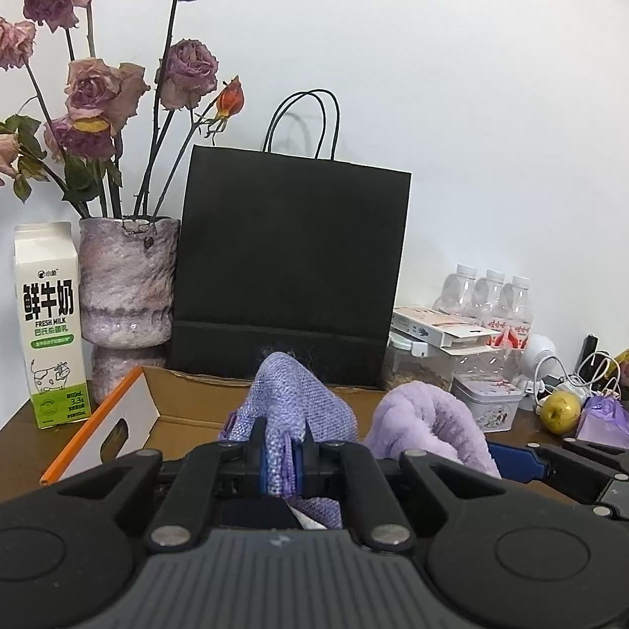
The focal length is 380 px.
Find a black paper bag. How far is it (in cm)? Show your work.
Pixel: (290, 248)
Endpoints: (178, 257), (396, 282)
Apparent size = √((396 - 178)² + (282 - 257)²) = 219 px
Actual size ≈ 24.6 cm
Distance = focal length × actual size / apparent size = 380 × 24.6 / 219 = 42.7 cm
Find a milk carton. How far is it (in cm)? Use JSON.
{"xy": [47, 277], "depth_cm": 33.4}
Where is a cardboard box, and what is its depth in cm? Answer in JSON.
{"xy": [167, 411], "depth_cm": 42.9}
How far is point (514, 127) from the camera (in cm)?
47.6
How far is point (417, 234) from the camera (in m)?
0.524
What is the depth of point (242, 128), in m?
0.453
